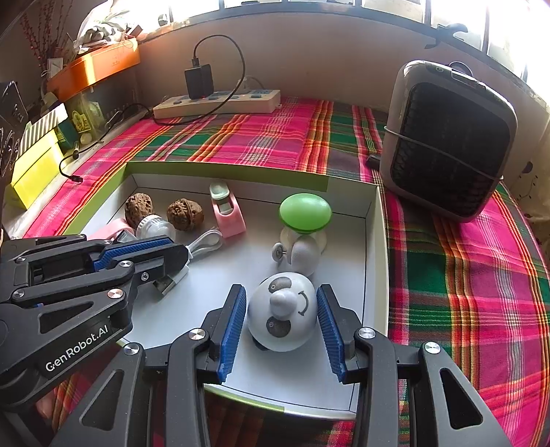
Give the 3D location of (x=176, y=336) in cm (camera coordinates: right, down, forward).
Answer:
(-6.1, 6.9, 11.7)

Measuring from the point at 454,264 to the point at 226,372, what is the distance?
0.603 feet

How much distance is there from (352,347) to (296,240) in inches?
3.12

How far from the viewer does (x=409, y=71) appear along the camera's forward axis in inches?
4.97

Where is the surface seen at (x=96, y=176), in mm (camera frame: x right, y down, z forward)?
(-266, -73, 255)

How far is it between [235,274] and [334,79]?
0.421 meters

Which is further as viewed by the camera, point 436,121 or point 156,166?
point 156,166

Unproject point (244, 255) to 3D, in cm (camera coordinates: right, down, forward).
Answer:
(-2.2, 2.2, 15.7)

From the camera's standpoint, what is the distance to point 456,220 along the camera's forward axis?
6.42 inches

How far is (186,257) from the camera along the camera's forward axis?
0.461 ft

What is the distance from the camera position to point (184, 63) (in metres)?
0.400

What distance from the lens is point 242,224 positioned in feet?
0.521

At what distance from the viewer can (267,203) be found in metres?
0.190

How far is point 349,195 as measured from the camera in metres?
0.163

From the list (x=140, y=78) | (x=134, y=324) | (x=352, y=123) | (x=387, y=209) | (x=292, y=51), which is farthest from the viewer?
(x=140, y=78)

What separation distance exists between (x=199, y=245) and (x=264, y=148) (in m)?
0.153

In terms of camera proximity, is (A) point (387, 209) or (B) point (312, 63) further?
(B) point (312, 63)

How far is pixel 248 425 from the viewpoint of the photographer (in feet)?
0.271

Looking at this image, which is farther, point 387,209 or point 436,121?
point 387,209

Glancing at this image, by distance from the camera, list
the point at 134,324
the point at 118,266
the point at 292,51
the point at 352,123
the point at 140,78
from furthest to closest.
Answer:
the point at 140,78 → the point at 292,51 → the point at 352,123 → the point at 134,324 → the point at 118,266

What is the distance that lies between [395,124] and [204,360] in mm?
203

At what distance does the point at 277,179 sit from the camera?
171 mm

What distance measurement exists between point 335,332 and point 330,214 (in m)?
0.077
